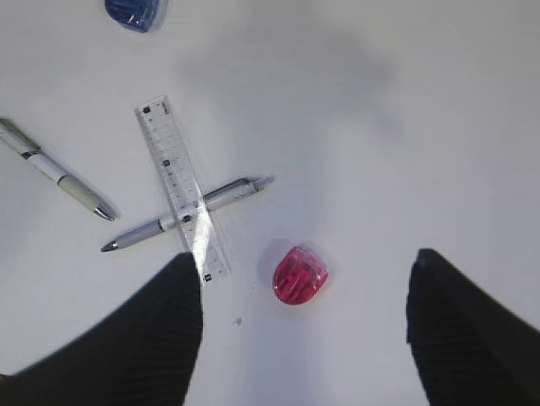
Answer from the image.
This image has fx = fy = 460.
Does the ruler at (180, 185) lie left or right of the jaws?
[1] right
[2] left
2
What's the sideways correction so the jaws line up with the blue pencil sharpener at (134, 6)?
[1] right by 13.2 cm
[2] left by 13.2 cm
2
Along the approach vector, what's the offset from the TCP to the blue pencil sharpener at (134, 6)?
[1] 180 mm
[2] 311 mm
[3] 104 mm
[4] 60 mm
2
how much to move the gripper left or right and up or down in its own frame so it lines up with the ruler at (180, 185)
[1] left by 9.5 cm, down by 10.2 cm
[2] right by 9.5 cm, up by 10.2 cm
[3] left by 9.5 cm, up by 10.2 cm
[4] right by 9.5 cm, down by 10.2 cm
1
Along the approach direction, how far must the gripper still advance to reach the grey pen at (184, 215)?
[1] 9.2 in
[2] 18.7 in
1
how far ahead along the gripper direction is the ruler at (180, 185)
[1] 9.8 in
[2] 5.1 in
1
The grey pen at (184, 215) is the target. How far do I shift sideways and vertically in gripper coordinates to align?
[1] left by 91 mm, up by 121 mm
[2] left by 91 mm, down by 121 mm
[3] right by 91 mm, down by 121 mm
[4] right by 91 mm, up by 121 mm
2
